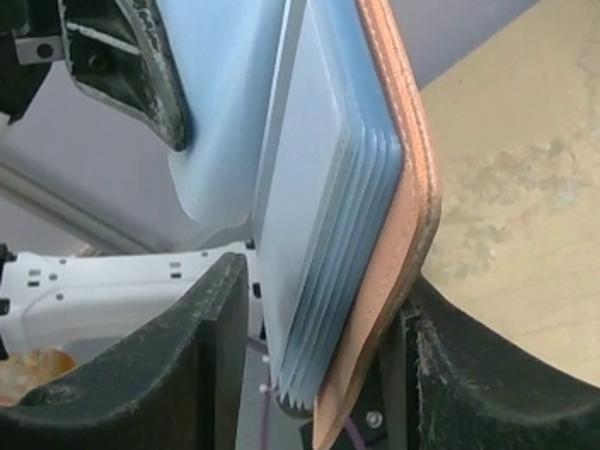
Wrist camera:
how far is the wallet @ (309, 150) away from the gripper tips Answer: approx. 3.9cm
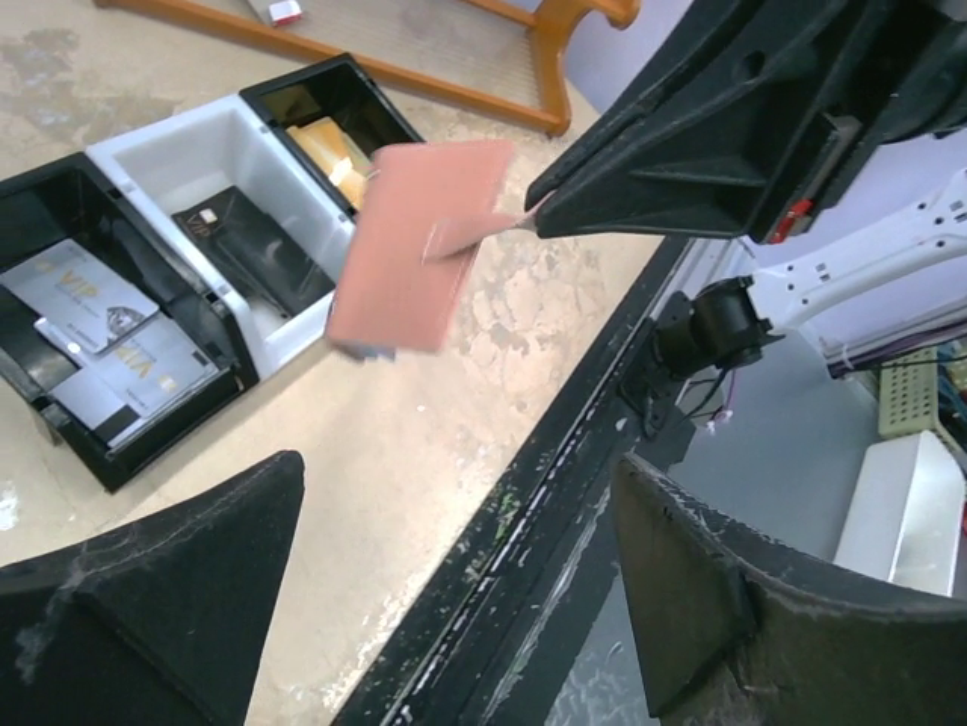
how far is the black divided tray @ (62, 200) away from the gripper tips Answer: approx. 38.9cm
